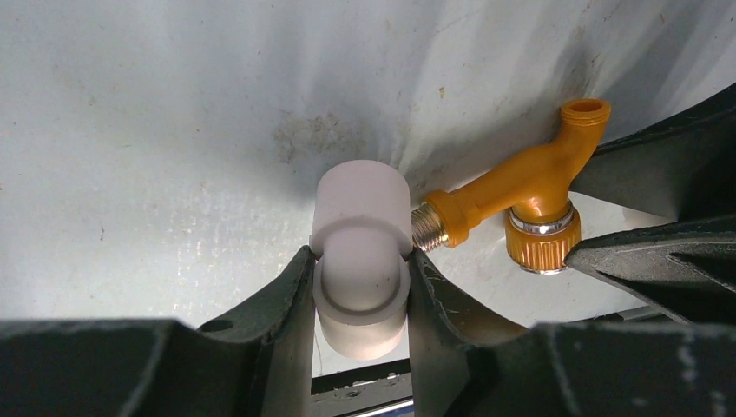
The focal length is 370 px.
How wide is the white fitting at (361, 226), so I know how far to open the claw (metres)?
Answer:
0.029 m
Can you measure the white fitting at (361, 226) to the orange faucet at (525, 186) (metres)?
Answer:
0.091 m
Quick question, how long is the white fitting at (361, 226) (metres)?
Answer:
0.071 m
